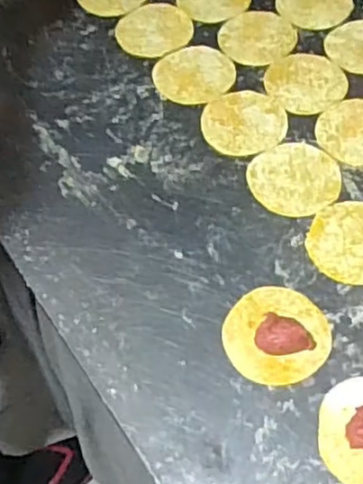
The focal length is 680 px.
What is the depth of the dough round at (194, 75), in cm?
71.5
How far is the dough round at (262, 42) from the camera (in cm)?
74.7
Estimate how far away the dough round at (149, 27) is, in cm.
75.6
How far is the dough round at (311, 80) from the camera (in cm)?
70.4
